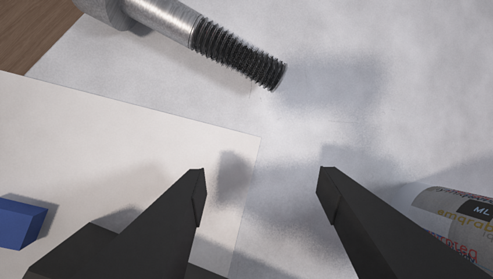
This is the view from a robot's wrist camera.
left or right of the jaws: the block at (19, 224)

left

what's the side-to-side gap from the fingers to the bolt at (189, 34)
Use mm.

left: 38mm

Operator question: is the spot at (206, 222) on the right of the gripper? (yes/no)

no

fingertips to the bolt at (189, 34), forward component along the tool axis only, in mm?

32mm

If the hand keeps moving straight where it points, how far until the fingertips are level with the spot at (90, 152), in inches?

0.7in

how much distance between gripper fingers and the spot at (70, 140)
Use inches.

4.5in

